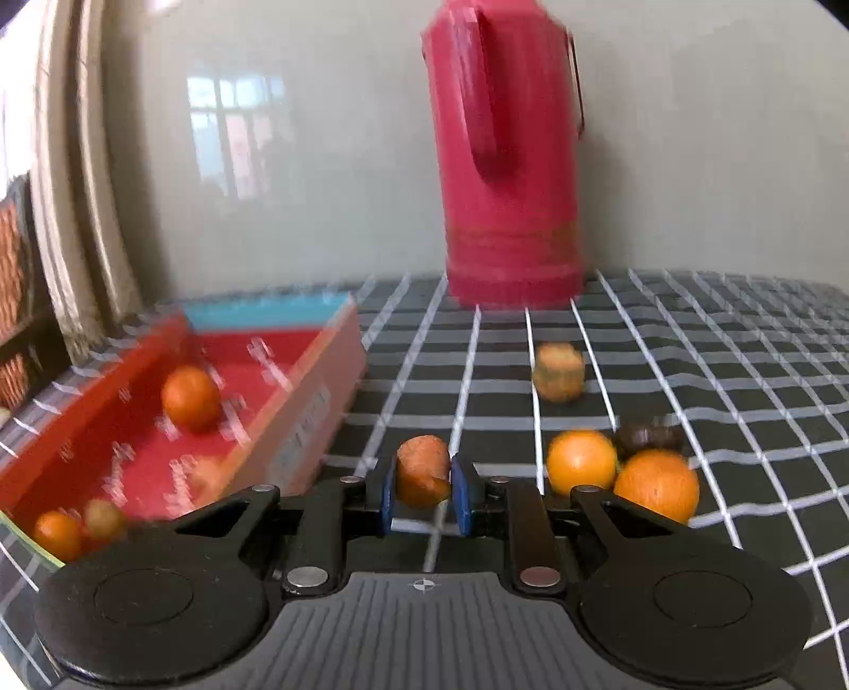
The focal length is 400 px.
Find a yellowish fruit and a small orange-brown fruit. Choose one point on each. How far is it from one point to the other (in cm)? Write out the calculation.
Yellowish fruit: pixel (559, 372), depth: about 23.0 cm
Small orange-brown fruit: pixel (422, 470), depth: about 12.6 cm
Difference in the image plane: about 8.8 cm
Depth difference = 23.0 - 12.6 = 10.4 cm
Total distance = sqrt(difference in the image plane^2 + depth difference^2) = sqrt(8.8^2 + 10.4^2) = 13.6 cm
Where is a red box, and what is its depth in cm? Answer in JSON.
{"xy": [297, 382], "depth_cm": 18.2}
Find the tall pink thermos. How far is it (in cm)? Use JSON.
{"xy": [510, 160], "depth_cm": 29.4}
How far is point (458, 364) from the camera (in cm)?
29.0
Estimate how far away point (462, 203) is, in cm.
34.1
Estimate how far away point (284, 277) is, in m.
0.55
